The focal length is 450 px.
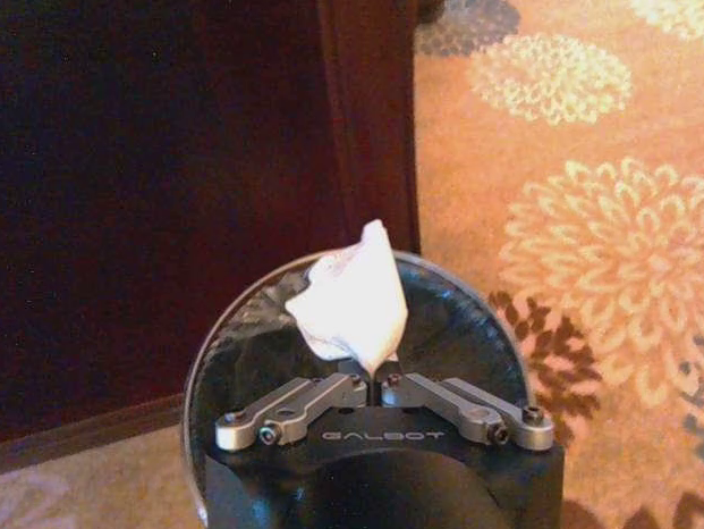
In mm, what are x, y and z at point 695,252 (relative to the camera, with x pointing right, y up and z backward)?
(540, 19, -696)

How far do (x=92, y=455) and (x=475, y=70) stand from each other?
1055mm

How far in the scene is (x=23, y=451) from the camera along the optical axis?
0.528 m

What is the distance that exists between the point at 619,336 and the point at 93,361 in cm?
70.6

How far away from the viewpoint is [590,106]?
0.935 meters

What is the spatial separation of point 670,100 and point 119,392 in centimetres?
113.8

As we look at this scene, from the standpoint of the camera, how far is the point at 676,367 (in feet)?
1.928

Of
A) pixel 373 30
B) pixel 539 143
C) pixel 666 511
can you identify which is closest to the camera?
pixel 373 30

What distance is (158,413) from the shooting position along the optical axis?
53.6cm

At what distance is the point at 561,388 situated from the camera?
0.579 m

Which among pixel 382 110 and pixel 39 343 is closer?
pixel 382 110

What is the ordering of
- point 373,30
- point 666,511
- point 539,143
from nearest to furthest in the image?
1. point 373,30
2. point 666,511
3. point 539,143

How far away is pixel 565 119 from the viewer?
0.913 meters

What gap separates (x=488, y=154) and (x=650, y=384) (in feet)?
1.589

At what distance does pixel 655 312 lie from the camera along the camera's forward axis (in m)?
0.637

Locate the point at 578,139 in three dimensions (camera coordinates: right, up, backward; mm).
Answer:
(447, 248, -873)

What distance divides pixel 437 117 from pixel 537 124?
8.06 inches

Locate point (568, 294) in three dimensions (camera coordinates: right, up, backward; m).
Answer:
(0.324, -0.045, -0.664)

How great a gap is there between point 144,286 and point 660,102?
1.045 metres

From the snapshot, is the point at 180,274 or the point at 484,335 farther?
the point at 180,274

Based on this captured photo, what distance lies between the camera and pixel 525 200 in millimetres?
786

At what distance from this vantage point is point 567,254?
2.323 ft

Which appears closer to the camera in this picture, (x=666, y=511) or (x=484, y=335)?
(x=484, y=335)
